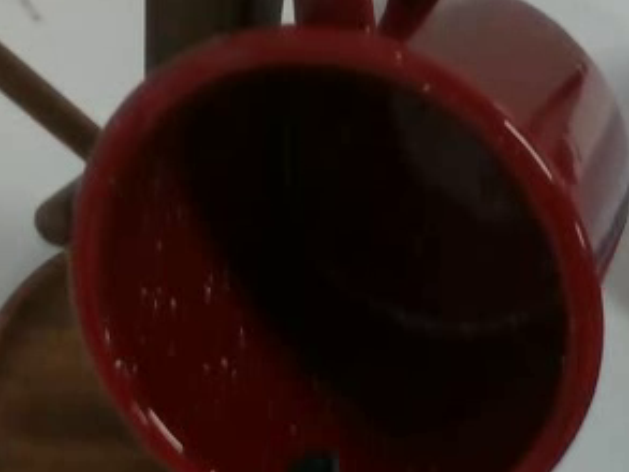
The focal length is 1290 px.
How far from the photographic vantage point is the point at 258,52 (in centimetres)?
22.0

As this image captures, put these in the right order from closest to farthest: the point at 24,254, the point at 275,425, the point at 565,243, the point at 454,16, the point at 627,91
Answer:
the point at 565,243 → the point at 454,16 → the point at 275,425 → the point at 24,254 → the point at 627,91

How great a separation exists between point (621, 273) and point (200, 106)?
0.317 meters

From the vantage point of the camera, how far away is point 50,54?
535mm

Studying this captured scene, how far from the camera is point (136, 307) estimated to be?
0.258 m

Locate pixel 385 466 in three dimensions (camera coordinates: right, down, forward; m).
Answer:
(0.015, 0.050, 0.279)

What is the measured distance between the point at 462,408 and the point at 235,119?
8.2 centimetres

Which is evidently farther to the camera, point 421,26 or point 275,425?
point 275,425

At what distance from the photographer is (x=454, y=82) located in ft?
0.696

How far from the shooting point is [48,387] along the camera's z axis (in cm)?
43.7

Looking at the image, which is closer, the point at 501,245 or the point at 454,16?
the point at 454,16

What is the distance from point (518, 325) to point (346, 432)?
1.94 inches

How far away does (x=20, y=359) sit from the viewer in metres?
0.437

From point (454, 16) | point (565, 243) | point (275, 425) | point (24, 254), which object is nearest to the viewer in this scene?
point (565, 243)

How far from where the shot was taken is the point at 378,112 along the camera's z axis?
0.977ft

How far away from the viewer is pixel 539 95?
0.758 feet

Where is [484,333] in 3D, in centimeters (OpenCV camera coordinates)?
(4.1, 2.4, 31.2)

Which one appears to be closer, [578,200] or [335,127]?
[578,200]

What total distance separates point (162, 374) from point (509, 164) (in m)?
0.089

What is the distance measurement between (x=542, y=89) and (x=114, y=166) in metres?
0.078

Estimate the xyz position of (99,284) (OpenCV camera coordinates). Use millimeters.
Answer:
(-40, 9, 246)

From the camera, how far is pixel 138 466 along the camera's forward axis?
43.9cm

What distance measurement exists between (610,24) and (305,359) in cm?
34.4
